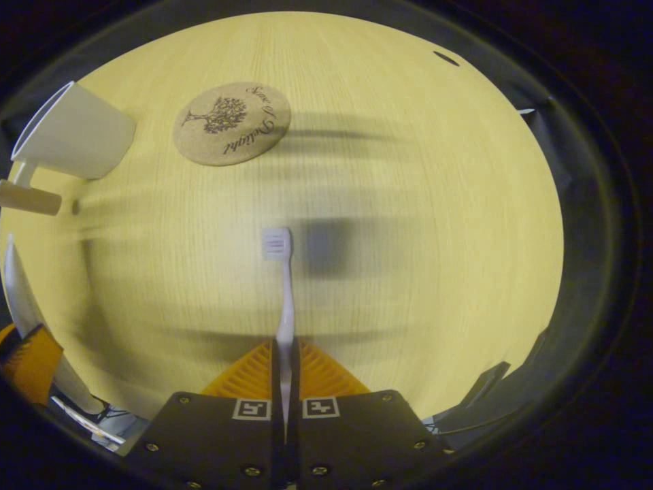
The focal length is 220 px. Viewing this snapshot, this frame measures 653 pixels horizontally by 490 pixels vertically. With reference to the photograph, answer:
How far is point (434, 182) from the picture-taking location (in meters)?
0.183

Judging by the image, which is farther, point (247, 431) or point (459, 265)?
point (459, 265)

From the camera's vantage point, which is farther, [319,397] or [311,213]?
[311,213]

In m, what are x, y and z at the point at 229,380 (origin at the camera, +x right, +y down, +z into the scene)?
(-0.042, 0.072, 0.079)

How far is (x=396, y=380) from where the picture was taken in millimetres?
177

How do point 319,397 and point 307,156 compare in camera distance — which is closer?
point 319,397

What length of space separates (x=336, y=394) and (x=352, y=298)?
96mm

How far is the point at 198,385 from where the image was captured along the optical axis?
0.143 m

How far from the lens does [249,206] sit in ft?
0.513

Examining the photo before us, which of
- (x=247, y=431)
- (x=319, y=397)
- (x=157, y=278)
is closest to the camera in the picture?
(x=247, y=431)

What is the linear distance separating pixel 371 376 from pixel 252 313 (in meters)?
0.129

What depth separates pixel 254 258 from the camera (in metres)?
0.155

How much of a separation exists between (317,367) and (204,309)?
0.103 m

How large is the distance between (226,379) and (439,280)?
183 mm

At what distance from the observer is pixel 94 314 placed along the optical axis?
0.405ft

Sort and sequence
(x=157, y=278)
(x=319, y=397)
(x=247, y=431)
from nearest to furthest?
1. (x=247, y=431)
2. (x=319, y=397)
3. (x=157, y=278)

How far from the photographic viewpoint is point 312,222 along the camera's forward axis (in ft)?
0.540

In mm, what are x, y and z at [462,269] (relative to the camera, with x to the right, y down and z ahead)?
(132, 21, 184)

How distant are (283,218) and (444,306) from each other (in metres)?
0.167

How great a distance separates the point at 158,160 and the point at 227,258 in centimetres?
12.0

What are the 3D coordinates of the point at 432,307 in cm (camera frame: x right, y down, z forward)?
(10.0, 5.9, 18.0)

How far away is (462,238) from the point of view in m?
0.184

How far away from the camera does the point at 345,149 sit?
0.171 meters
